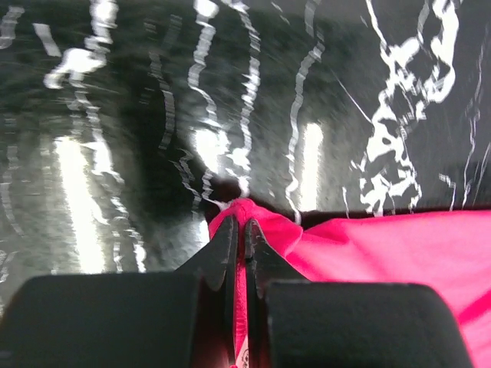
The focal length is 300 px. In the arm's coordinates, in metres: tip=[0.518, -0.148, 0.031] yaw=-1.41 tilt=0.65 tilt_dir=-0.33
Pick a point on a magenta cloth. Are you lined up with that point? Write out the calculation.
Magenta cloth: at (384, 249)
Where the gripper would land if lowered straight down: (235, 216)
Gap right in the picture: about 0.105 m
Gap up in the picture: about -0.037 m
Picture right, in the arm's axes = (cos(yaw), sin(yaw)) = (cos(-1.41), sin(-1.41)) = (0.160, -0.987)
Picture up, in the arm's axes = (-sin(yaw), cos(yaw)) = (0.987, 0.160)
Move = gap right * picture right + gap up * picture up = 0.105 * (0.160, -0.987) + (-0.037) * (0.987, 0.160) = (-0.020, -0.110) m
New position = tip + move = (0.518, -0.148) + (-0.020, -0.110) = (0.498, -0.258) m
Length of the move = sqrt((-0.020)^2 + (-0.110)^2) = 0.112 m
Lined up (within 0.02 m)? 0.112 >= 0.02, so no
